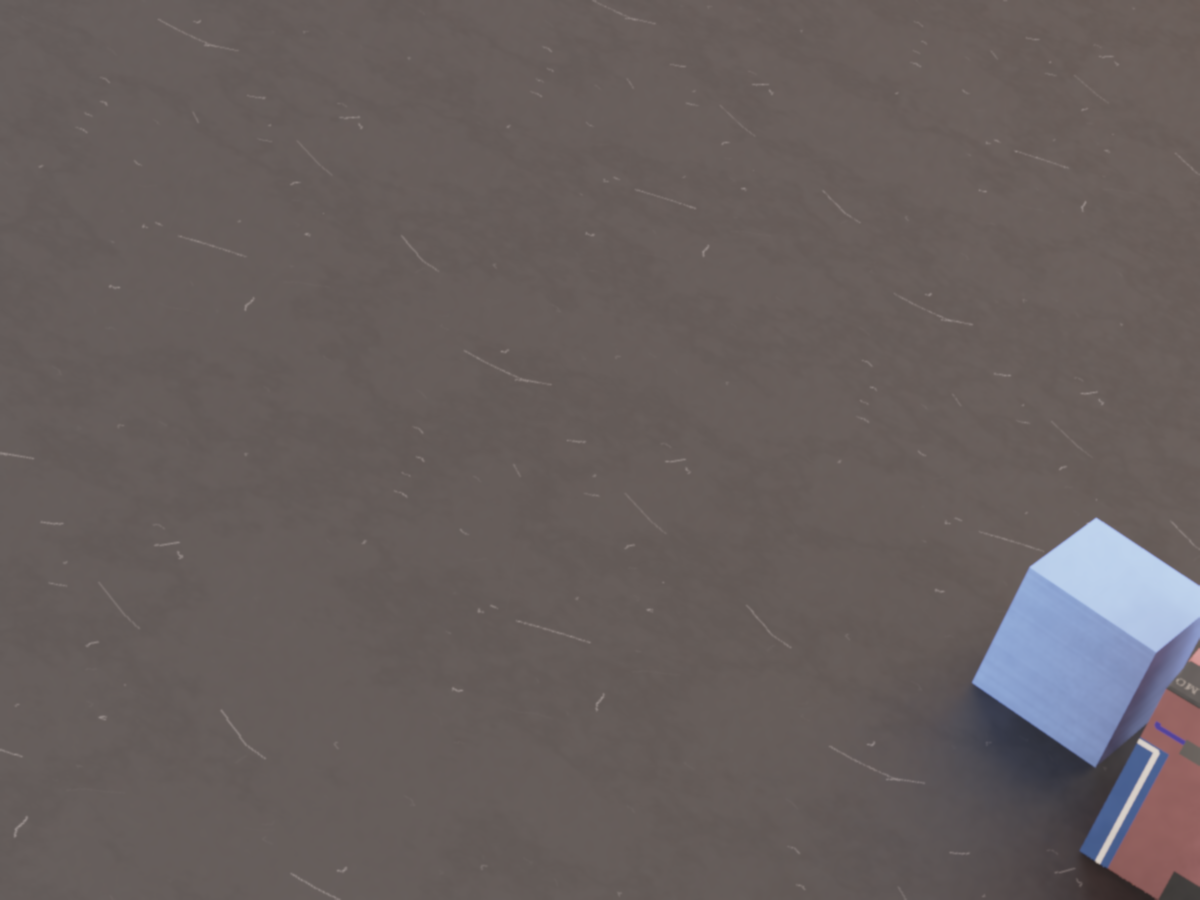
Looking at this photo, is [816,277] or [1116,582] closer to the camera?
[1116,582]

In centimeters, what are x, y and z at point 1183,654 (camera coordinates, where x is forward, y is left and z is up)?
(131.0, -20.0, -7.0)

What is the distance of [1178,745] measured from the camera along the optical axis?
122.0 centimetres

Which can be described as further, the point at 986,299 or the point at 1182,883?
the point at 986,299

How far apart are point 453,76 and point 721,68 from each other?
0.14 m

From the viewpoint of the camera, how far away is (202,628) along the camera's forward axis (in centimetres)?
119.3

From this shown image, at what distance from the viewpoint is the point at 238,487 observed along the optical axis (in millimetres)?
1260

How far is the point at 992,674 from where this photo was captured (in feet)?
4.28

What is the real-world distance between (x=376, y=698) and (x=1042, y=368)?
16.17 inches

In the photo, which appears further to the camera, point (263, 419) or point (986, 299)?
point (986, 299)

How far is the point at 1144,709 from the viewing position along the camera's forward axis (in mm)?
1309

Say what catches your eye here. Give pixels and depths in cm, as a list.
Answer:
- cube (1092, 641): 128.0 cm

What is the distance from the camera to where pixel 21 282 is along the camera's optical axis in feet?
4.32

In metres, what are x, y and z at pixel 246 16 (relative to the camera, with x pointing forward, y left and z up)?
(1.521, 0.140, 0.172)

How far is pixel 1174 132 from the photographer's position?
5.650 feet

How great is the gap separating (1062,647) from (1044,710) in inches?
1.00

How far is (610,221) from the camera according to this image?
1.49m

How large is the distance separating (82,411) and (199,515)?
0.06 m
